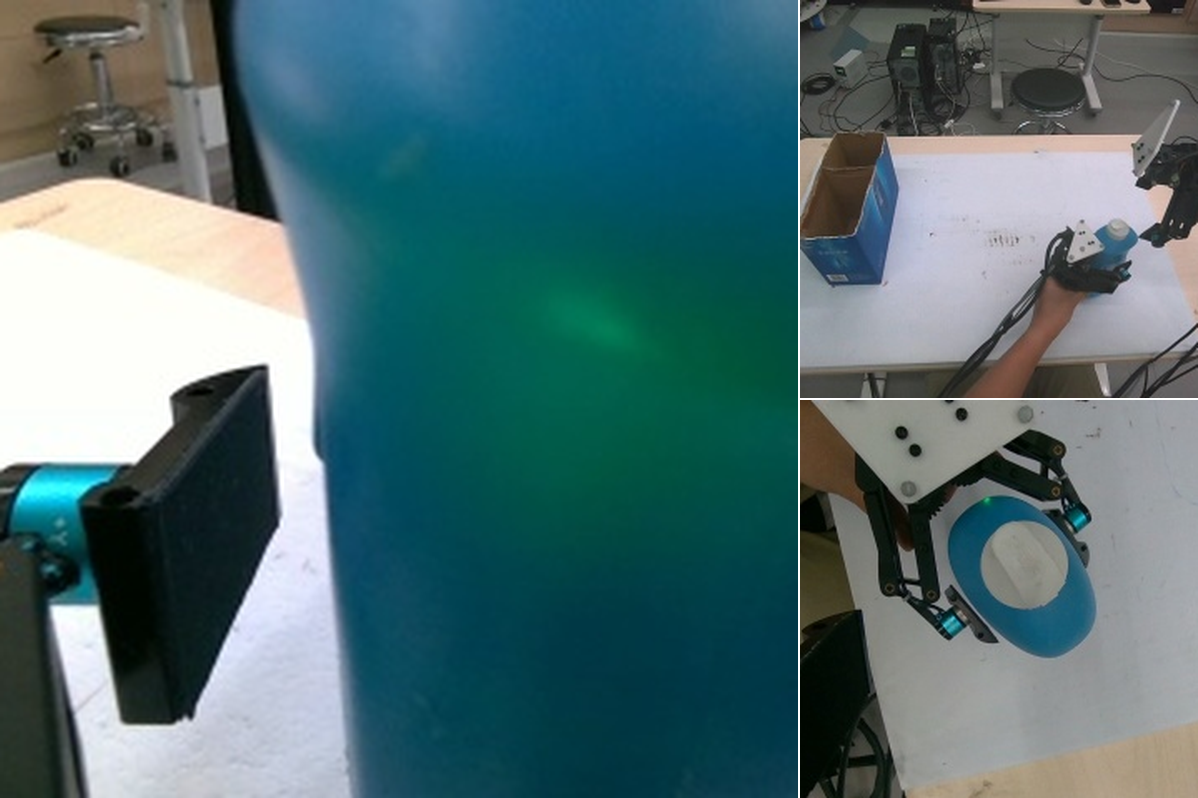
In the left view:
The spot at <180, 447> or the spot at <310, 520>, which one's closer?
The spot at <180, 447>.
Between the spot at <94, 480> and the spot at <22, 111>, which is nearer the lens?
The spot at <94, 480>.
Is the camera more than 0.1 m away from the spot at <290, 290>?
Yep.
